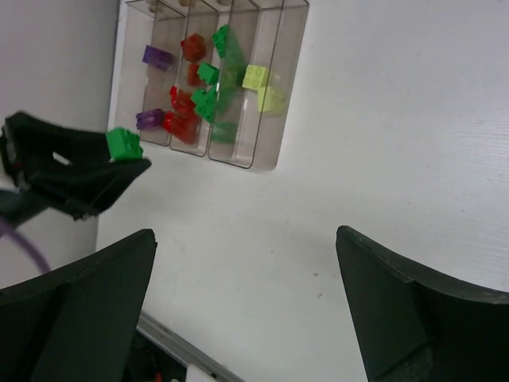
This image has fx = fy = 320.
Pushing the small green lego located at (124, 147) from its right side in the image, would it travel toward the middle or the edge of the photo?
Options: the middle | the edge
the edge

If this photo were rotated a quarter turn clockwise, which part would the purple brick located at (160, 59) end up in, top or bottom?
Options: bottom | top
top

